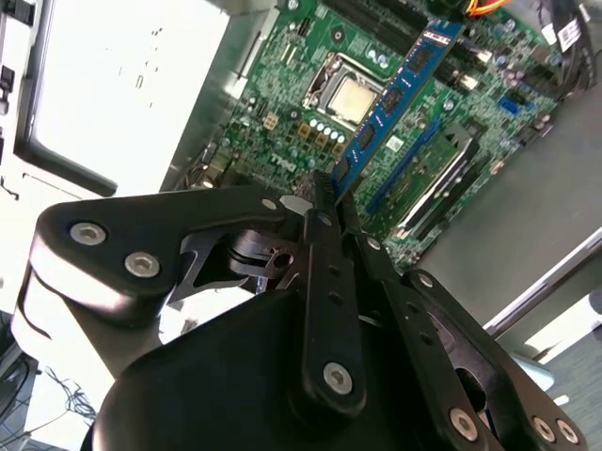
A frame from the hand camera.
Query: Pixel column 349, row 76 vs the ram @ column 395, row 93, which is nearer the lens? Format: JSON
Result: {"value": "ram @ column 395, row 93"}
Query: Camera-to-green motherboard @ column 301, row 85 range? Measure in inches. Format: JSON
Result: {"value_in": 12.7}
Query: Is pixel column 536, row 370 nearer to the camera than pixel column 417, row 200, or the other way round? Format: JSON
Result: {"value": "pixel column 417, row 200"}
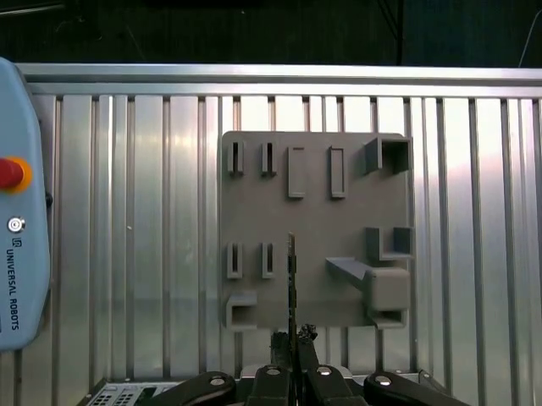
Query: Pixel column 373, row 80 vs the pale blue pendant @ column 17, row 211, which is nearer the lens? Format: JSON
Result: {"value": "pale blue pendant @ column 17, row 211"}
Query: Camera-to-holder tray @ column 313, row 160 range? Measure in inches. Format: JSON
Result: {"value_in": 14.8}
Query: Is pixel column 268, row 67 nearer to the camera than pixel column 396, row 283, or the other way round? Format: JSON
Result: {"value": "pixel column 396, row 283"}
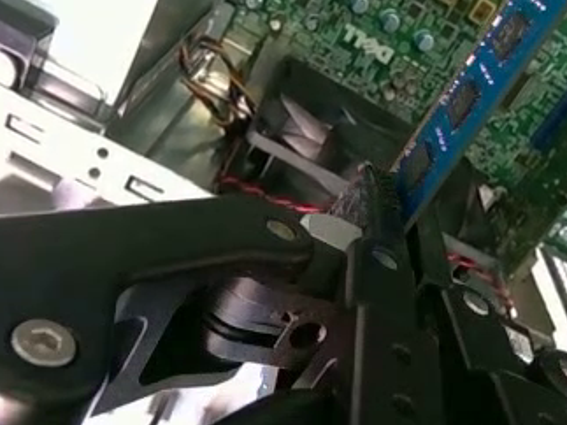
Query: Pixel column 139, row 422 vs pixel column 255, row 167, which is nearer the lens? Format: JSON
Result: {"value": "pixel column 255, row 167"}
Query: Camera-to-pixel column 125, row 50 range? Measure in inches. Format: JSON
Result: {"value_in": 8.2}
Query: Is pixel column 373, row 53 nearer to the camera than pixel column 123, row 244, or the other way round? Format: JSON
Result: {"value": "pixel column 123, row 244"}
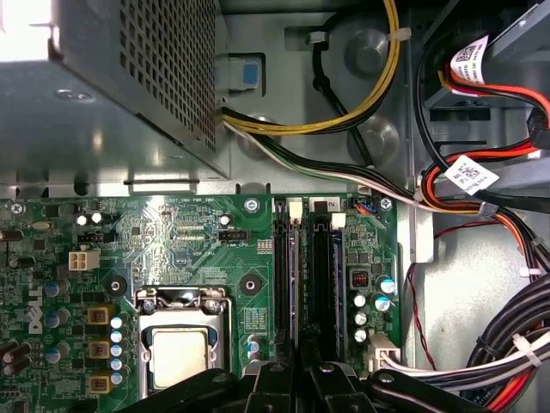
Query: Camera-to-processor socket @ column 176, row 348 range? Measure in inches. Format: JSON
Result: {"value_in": 7.1}
